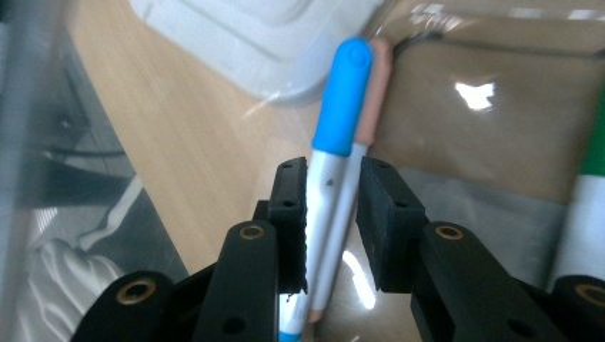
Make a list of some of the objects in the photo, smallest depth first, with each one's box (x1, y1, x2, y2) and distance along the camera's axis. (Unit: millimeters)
- green marker: [551, 90, 605, 286], 107 mm
- clear plastic pouch: [315, 1, 605, 341], 134 mm
- brown marker: [308, 37, 392, 322], 137 mm

